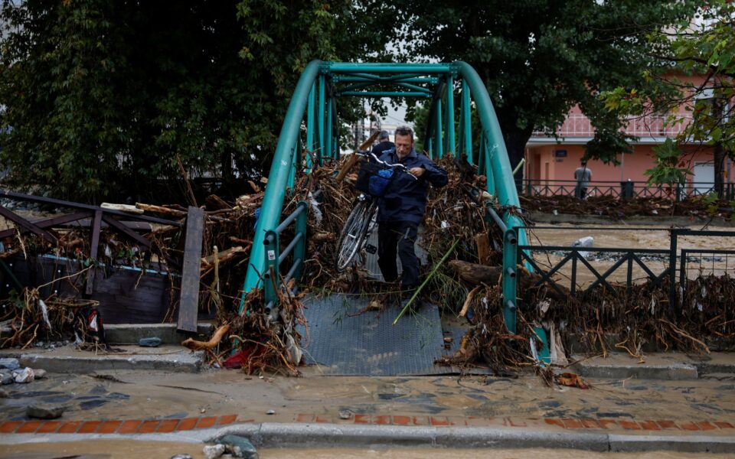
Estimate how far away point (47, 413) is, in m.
4.984
